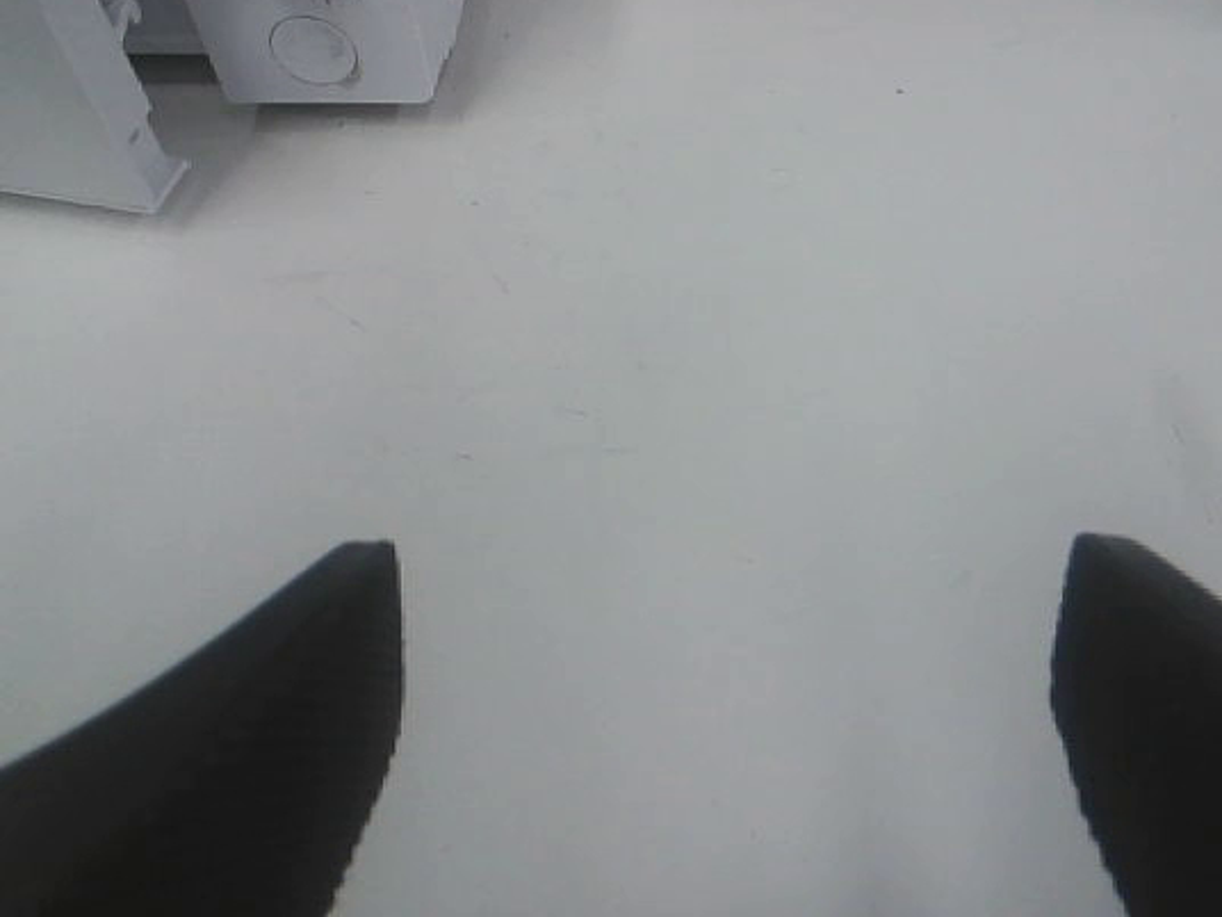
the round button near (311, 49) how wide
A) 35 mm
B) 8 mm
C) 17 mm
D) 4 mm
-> A)
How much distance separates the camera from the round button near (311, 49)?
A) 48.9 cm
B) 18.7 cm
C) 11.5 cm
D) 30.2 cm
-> A)
